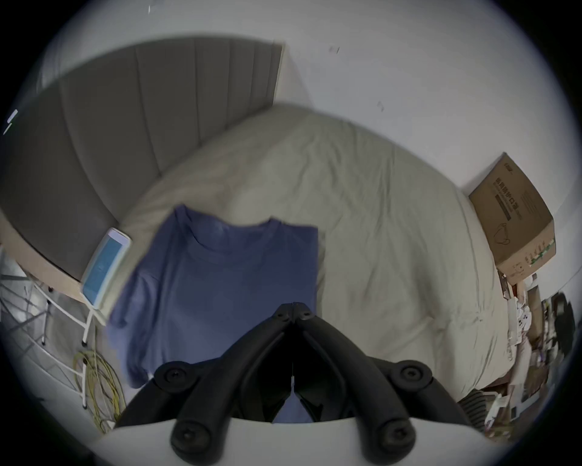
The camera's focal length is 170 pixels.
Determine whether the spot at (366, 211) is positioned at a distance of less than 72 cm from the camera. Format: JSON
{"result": true}
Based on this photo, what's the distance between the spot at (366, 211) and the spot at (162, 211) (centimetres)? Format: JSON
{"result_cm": 44.9}
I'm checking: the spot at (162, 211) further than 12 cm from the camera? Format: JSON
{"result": true}
